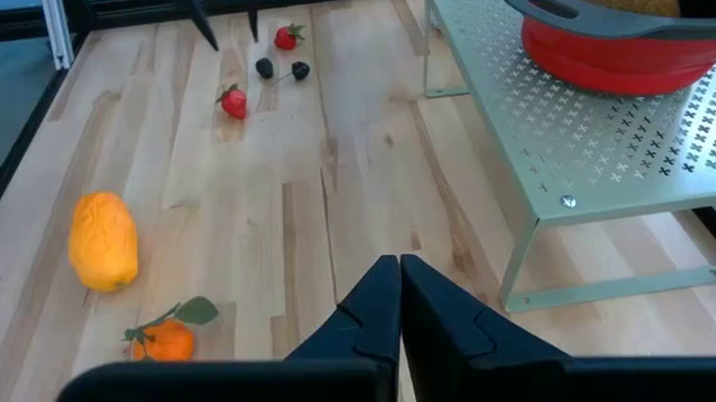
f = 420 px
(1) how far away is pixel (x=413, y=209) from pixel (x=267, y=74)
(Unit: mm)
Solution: 302
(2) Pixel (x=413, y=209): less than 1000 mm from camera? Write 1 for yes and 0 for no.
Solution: 1
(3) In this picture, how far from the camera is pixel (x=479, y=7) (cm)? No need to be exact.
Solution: 41
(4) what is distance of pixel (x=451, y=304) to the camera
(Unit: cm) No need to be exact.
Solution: 8
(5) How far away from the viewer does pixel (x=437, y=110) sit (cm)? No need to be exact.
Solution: 52
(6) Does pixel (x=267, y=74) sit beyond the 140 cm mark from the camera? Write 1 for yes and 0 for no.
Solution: 0
